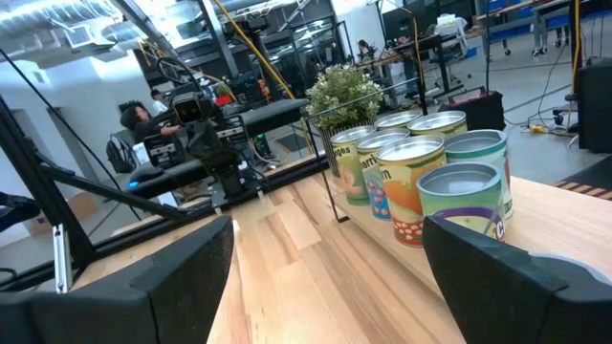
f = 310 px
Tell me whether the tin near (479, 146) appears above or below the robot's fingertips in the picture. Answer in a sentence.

The tin near (479, 146) appears above the robot's fingertips in the picture.

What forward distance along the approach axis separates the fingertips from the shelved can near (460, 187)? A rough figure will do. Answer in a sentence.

Only counting the approach direction, the shelved can near (460, 187) is forward of the fingertip plane by 14 centimeters.

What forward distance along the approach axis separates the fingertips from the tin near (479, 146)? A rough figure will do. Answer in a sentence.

Only counting the approach direction, the tin near (479, 146) is forward of the fingertip plane by 21 centimeters.

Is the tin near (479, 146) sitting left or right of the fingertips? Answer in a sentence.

Relative to my fingers, the tin near (479, 146) is on my right.

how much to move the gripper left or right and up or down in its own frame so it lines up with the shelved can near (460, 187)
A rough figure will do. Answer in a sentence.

The sideways and vertical offset from the gripper's axis to the shelved can near (460, 187) is 12 centimeters right and 4 centimeters down.

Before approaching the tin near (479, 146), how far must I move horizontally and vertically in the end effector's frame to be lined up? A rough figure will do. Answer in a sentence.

The sideways and vertical offset from the gripper's axis to the tin near (479, 146) is 17 centimeters right and 3 centimeters down.

